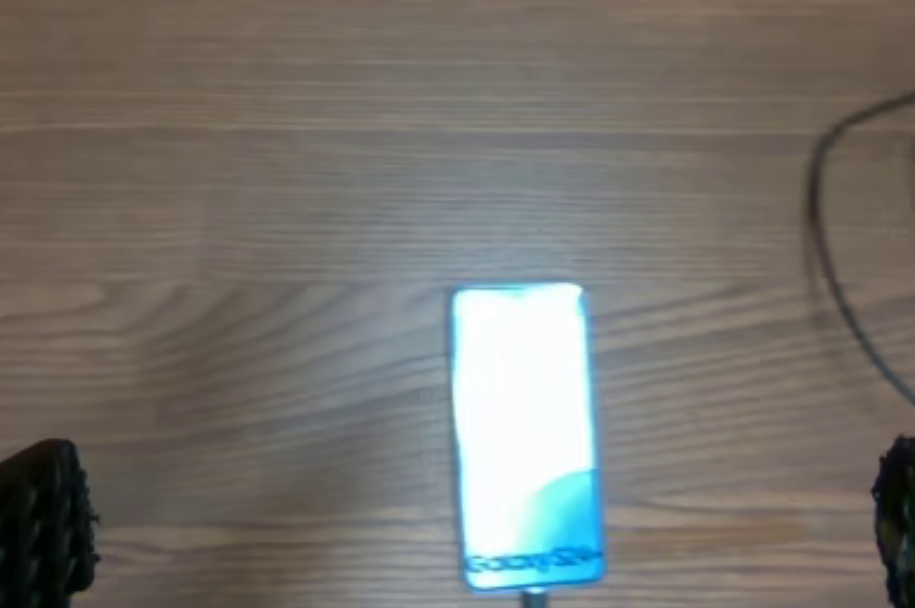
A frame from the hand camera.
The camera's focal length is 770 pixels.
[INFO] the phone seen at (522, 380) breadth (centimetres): 7.5
